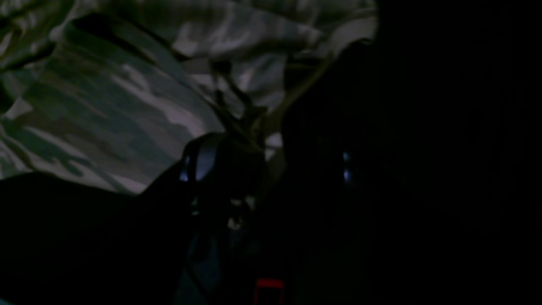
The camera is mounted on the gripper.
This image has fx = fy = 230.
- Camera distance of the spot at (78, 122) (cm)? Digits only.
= 16.2
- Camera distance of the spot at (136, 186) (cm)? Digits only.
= 18.1
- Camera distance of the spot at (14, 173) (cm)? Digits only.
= 16.1
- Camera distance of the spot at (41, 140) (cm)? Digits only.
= 16.0
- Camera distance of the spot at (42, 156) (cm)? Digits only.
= 16.4
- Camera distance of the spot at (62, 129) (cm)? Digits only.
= 16.1
